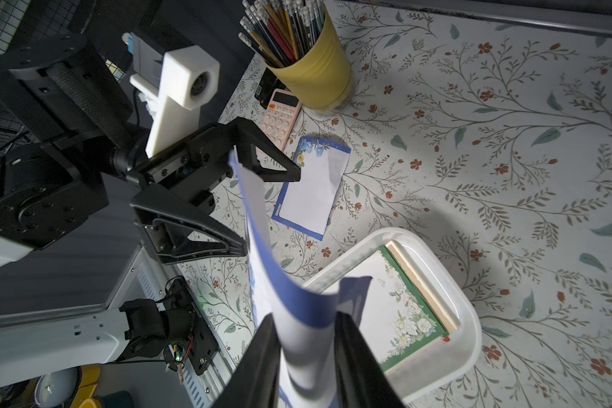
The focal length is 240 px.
**What lateral offset separates the white storage box seen at 442,361 from the gripper's fingertips, in mm?**
right 162

**What lateral offset separates the stationery paper seen at 321,156 from the gripper's fingertips, in mm?**
right 17

**Which way, up or down in the wrist camera picture, should the jaws move so they point straight at the white storage box seen at 442,361?**
down

**In the approach direction, what's the distance between the fingertips and the white storage box seen at 442,361, in mm?**
115

